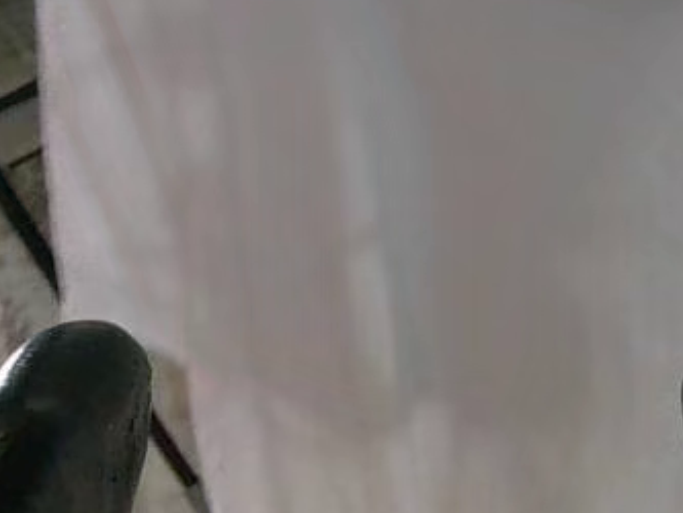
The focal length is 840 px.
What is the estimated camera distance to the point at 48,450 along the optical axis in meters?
0.07

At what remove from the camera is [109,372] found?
9.0 centimetres

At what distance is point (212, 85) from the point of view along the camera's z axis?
0.30m

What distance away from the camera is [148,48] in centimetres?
30.2
